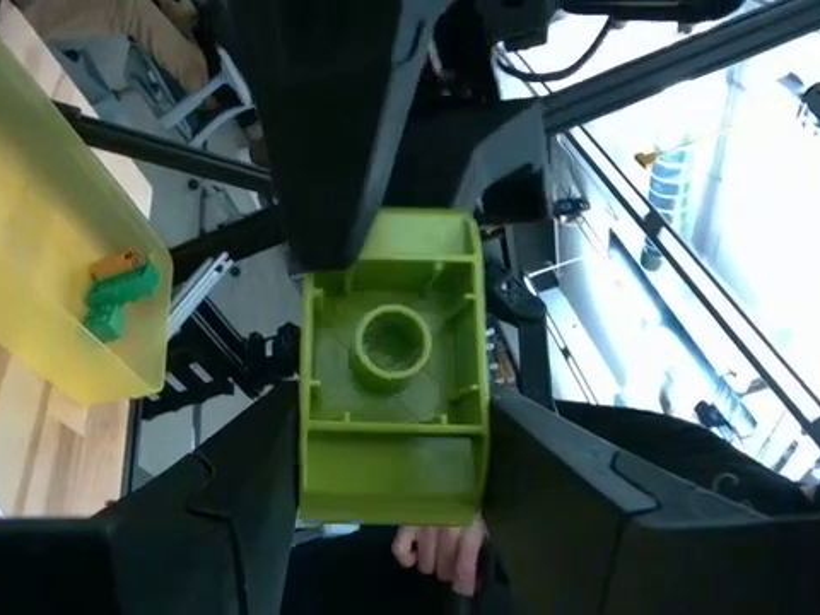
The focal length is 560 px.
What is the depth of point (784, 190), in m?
2.637
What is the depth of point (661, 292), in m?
3.891
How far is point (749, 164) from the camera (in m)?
2.769
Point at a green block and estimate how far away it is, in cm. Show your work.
Position in the image: (134, 284)
Endpoints: (88, 302), (158, 275)
Apparent size = √((158 - 88)² + (302 - 275)²) = 75 px
Real size ≈ 6.8 cm
Distance from the camera = focal length · real size / apparent size = 560 · 6.8 / 75 = 50.8 cm
